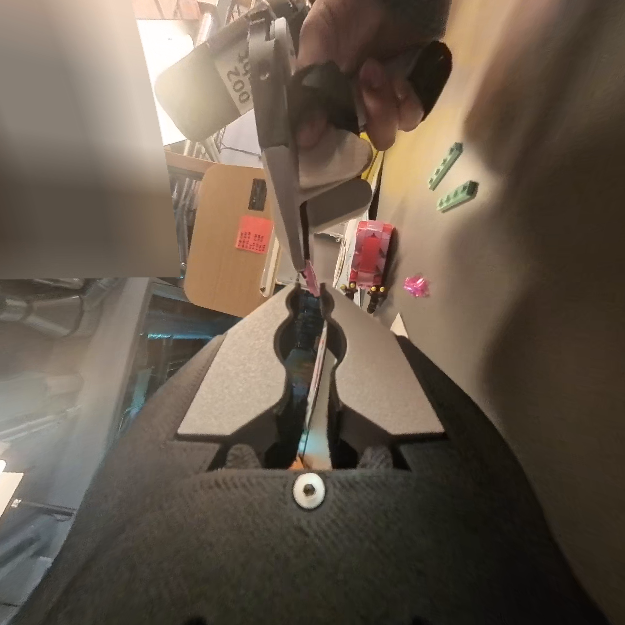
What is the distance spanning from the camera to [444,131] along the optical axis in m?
0.197

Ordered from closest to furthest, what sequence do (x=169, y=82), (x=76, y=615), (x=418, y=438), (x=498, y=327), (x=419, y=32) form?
(x=76, y=615), (x=418, y=438), (x=498, y=327), (x=419, y=32), (x=169, y=82)

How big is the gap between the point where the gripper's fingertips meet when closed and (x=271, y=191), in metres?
0.057

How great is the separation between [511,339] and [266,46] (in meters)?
0.179

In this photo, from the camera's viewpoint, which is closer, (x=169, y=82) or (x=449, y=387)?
(x=449, y=387)

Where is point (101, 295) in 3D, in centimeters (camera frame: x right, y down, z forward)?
(-211.5, -17.1, 263.1)

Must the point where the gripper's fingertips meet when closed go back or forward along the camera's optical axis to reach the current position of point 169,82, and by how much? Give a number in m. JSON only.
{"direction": "forward", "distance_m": 0.026}

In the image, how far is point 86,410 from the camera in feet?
8.889

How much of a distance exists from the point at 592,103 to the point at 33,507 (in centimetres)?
132.6

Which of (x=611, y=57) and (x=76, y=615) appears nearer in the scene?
(x=76, y=615)

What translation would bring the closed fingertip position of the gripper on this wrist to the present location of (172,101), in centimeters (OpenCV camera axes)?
(-9.8, -13.3, 3.2)

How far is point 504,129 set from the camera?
0.413ft

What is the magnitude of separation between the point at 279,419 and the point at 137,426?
0.114ft

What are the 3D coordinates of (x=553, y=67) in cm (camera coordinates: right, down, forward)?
(9.5, -9.7, 10.4)

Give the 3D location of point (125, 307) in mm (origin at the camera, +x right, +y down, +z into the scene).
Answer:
(-2004, -51, 2810)

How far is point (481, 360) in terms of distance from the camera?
0.108 m

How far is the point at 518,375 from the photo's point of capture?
0.089m

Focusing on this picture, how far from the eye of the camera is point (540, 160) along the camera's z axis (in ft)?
0.328

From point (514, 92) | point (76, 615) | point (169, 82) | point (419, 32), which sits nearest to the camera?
point (76, 615)

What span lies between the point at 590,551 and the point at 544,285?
7.0cm

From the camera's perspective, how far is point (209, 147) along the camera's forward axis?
363.6cm

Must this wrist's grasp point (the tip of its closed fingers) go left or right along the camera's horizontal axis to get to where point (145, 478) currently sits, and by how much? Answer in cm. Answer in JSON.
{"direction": "left", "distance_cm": 3.6}

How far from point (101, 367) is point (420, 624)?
11.657ft

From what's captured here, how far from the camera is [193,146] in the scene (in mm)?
3399

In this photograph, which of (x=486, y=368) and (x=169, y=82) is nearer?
(x=486, y=368)

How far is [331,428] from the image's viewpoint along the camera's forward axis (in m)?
0.349

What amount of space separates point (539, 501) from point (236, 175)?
0.697m
